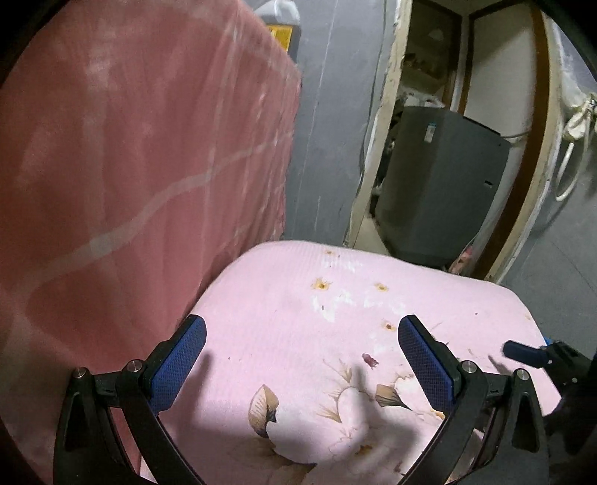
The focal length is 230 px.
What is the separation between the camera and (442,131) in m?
0.75

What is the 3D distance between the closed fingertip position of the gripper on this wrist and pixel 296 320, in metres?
0.05

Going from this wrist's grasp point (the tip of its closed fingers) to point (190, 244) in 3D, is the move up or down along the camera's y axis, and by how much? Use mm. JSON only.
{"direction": "up", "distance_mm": 40}

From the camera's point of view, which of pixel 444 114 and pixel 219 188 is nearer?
pixel 219 188

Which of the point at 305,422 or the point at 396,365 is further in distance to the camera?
the point at 396,365

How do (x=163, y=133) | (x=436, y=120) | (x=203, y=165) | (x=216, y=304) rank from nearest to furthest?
1. (x=163, y=133)
2. (x=203, y=165)
3. (x=216, y=304)
4. (x=436, y=120)

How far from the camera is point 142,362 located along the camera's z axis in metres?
0.06

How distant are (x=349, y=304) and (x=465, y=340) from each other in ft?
0.45

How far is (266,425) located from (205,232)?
149 millimetres

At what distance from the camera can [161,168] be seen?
0.303ft

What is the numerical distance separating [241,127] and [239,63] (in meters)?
0.06

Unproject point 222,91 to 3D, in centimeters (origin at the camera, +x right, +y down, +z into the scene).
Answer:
(-5.2, -10.8, 12.0)

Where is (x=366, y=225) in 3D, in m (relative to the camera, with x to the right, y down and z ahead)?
(0.444, -0.177, 1.492)

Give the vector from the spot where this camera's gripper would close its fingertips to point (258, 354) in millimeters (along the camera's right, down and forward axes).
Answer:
(-29, 35, 13)

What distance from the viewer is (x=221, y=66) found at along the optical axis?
102 millimetres

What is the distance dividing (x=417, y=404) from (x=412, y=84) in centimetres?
204.7

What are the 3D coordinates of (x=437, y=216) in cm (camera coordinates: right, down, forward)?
(68.5, -17.4, 98.8)

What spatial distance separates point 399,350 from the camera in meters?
0.17

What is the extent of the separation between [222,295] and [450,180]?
1102 millimetres

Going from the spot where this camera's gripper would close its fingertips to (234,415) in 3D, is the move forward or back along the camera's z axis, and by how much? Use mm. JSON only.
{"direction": "back", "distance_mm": 25}

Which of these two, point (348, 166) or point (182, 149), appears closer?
point (182, 149)

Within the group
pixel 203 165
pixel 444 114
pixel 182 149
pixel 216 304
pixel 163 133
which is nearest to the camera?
pixel 163 133

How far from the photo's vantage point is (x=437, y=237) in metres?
1.05

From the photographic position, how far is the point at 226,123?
148mm

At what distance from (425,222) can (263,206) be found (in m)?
0.94

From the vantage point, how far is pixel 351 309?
193 mm

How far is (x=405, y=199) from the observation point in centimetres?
110.2
